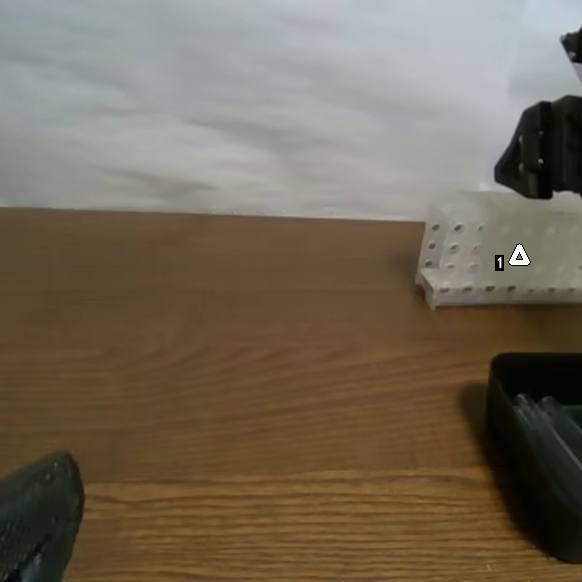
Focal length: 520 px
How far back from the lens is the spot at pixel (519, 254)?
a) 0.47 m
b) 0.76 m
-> a)
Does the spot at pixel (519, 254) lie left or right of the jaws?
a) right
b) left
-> a)
